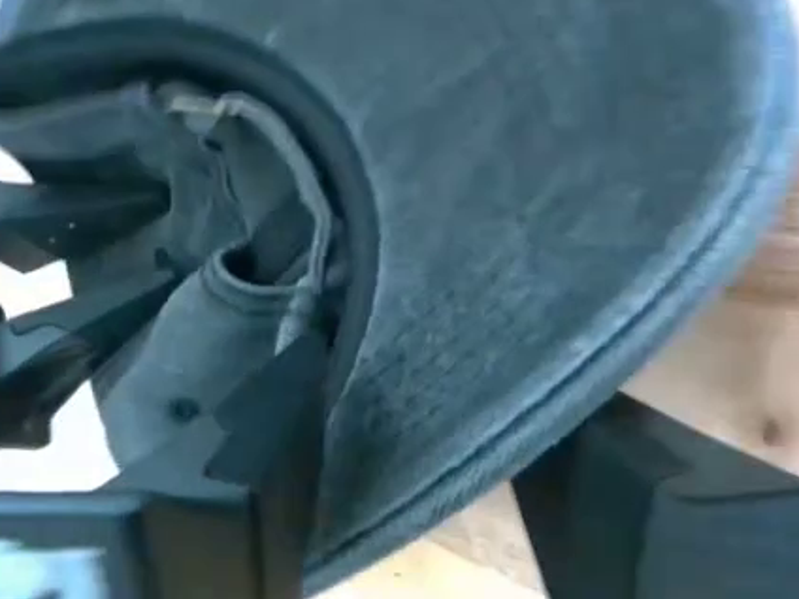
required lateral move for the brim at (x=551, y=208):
Right
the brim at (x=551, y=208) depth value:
4 inches
